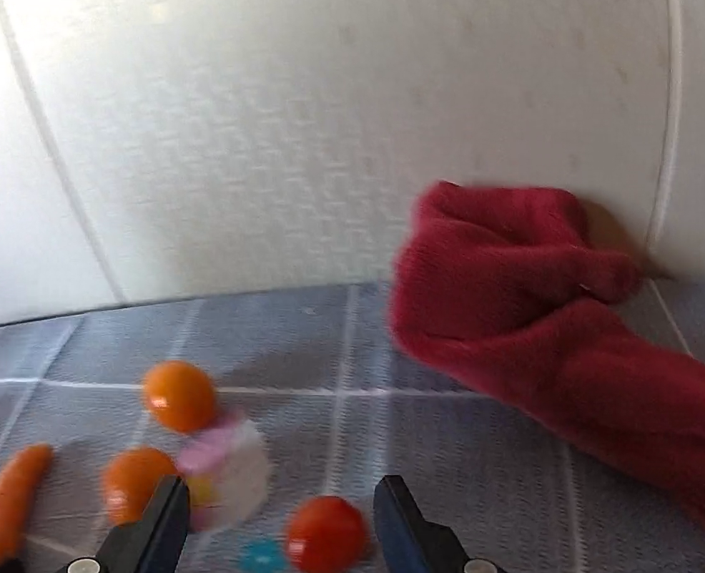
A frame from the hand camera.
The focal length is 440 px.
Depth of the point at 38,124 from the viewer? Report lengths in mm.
Depth: 221 mm.
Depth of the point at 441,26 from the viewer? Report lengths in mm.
Depth: 197 mm.
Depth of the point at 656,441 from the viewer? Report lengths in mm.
Depth: 131 mm.
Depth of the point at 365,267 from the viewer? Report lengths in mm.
Depth: 284 mm.
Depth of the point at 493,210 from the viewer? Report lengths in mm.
Depth: 209 mm.
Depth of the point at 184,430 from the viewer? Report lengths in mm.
Depth: 189 mm.
